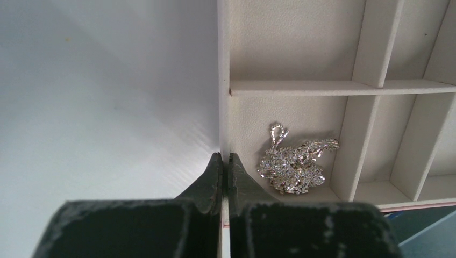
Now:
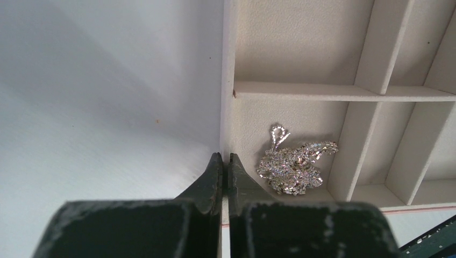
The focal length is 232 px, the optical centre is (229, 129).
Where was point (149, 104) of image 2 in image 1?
[58, 16]
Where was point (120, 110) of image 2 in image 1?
[26, 21]
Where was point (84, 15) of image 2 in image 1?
out of view
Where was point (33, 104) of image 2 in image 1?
out of view
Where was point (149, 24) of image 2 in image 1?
out of view
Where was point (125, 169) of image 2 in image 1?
[42, 92]
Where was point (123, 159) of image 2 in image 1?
[38, 81]
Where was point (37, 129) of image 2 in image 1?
out of view
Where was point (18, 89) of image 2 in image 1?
out of view
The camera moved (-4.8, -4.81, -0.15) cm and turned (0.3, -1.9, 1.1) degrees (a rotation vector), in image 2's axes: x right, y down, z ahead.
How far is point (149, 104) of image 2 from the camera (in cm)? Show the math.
Same point in image 1: (58, 16)
Lens distortion: small
Corrected for the turn = (58, 16) rotated by (-0.3, 1.9, -1.1) degrees = (68, 23)
Parallax in x = 68 − 149 = -81 px
Pixels from centre = 68 − 229 = -161 px
Depth = (focal length × move right − pixels from centre × move ahead) / parallax = (232 × (-4.8) − (-161) × (-0.15)) / (-81) = (-1113.6 − 24.15) / (-81) = -1137.75 / (-81) = 14.0 cm
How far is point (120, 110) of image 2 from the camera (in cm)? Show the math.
Same point in image 1: (26, 21)
Lens distortion: small
Corrected for the turn = (26, 21) rotated by (-0.3, 1.9, -1.1) degrees = (38, 29)
Parallax in x = 38 − 120 = -82 px
Pixels from centre = 38 − 229 = -191 px
Depth = (focal length × move right − pixels from centre × move ahead) / parallax = (232 × (-4.8) − (-191) × (-0.15)) / (-82) = (-1113.6 − 28.65) / (-82) = -1142.25 / (-82) = 13.9 cm
